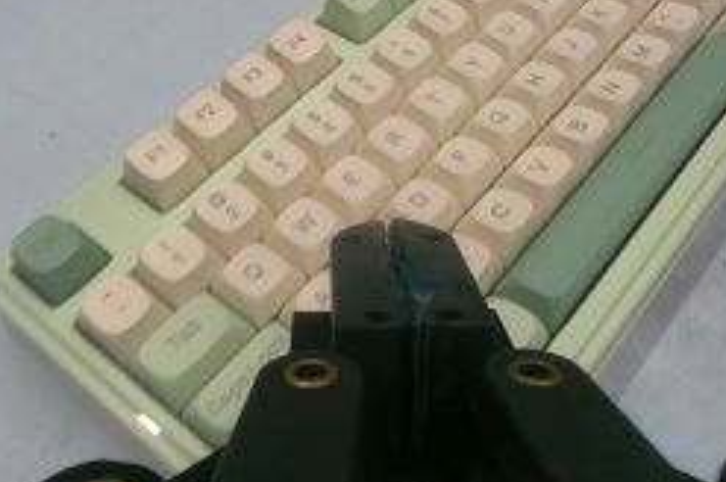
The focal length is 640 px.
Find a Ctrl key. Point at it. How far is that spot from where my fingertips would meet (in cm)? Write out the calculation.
Where the fingertips would meet: at (381, 290), depth ≈ 10.8 cm
Ctrl key: at (60, 257), depth ≈ 15.9 cm
Forward = object depth − fingertip depth = 15.9 − 10.8 = 5.1 cm
Right of the fingertips ≈ -7.8 cm
Down from the fingertips ≈ -1.1 cm
Straight-line distance = √(forward² + right² + down²) = √(5.1² + (-7.8)² + (-1.1)²) = 9.4 cm
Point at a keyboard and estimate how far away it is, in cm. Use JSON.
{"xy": [527, 104], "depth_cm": 18.4}
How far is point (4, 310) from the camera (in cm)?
16.4
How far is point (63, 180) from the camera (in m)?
0.23
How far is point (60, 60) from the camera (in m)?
0.26
